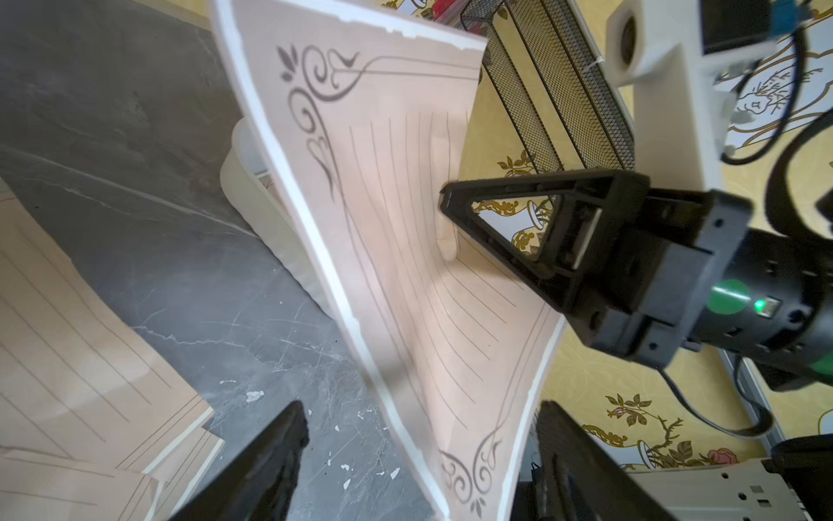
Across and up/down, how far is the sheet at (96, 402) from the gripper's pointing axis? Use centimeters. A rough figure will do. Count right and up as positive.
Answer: [-19, -6]
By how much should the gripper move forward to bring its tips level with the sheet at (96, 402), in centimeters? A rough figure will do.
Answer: 5
